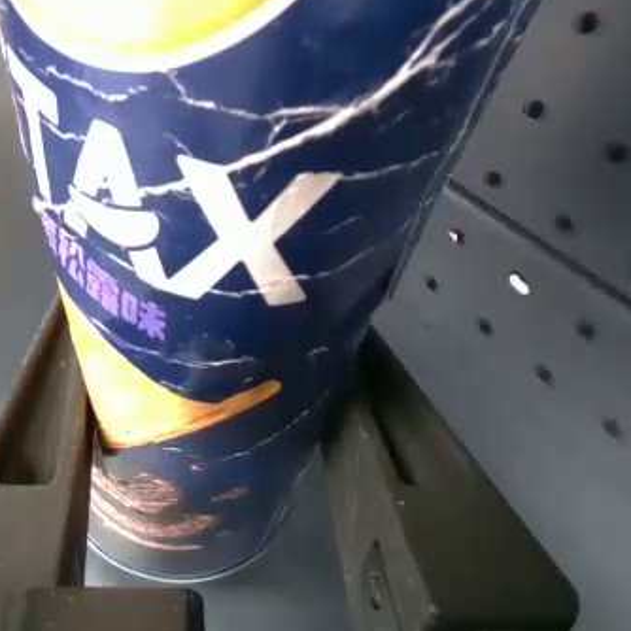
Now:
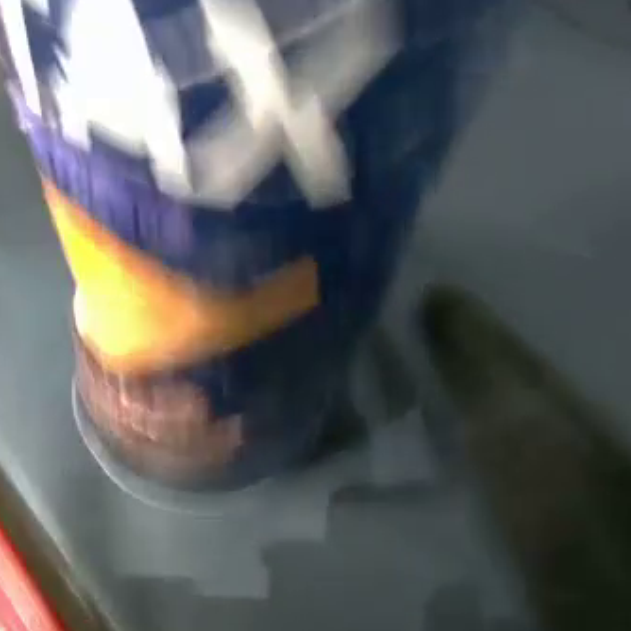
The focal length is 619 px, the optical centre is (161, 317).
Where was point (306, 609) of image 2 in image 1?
out of view
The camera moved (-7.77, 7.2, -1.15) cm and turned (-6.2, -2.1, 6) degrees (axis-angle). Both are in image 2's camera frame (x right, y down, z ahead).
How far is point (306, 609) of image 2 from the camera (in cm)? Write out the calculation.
In image 1: out of view, so can't triangulate
Estimated depth ~ 14.5 cm
